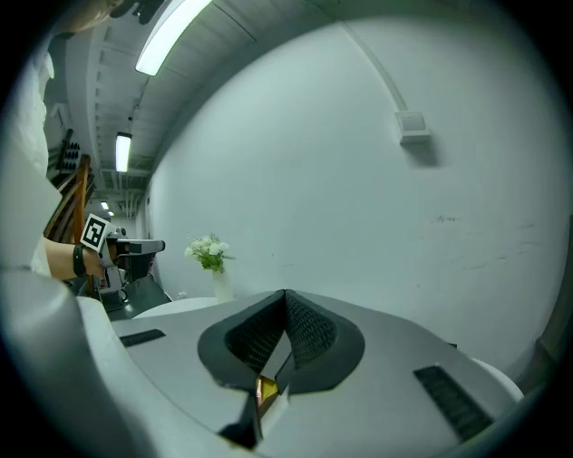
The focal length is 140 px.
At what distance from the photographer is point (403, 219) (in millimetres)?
314

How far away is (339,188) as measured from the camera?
39.7 cm

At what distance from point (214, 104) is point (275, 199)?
37.71 inches

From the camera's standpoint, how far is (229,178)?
643 millimetres

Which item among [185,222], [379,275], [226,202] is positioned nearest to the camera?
[379,275]

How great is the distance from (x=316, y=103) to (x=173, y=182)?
145.0cm

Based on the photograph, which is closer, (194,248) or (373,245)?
(373,245)

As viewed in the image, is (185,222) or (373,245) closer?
(373,245)

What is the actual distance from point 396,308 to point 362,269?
178 mm

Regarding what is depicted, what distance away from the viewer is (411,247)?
306 mm

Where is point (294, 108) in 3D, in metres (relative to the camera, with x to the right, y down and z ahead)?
(0.031, -0.484, 0.439)

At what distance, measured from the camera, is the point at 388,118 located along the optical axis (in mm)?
289

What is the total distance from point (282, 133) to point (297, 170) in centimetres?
17.9

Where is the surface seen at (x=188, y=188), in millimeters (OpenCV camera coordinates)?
(-775, -317, 915)

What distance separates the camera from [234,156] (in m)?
0.620

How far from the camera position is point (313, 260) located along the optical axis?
1.510 ft

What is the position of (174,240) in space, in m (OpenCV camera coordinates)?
(-1.135, 0.127, 1.162)

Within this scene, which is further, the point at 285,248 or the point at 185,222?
the point at 185,222

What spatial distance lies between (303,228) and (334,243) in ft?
0.382

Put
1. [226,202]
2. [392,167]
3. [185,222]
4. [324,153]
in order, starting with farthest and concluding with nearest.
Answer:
[185,222], [226,202], [324,153], [392,167]

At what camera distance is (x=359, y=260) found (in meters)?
0.384

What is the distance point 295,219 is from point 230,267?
0.453m

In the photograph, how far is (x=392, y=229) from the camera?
332 millimetres
